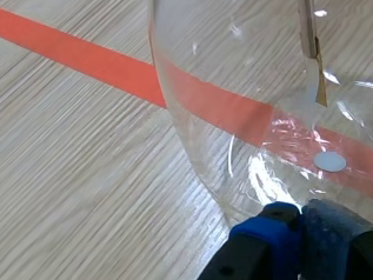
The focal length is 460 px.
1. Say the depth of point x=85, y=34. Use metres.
Approx. 0.282 metres.
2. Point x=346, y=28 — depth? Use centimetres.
Approx. 21.3 centimetres.
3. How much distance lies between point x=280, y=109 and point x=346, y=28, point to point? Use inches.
Approx. 2.2 inches.
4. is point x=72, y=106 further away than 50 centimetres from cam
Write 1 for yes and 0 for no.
0
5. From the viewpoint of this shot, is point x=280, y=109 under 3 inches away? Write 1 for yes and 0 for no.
0
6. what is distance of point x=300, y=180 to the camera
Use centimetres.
Approx. 16.0 centimetres.
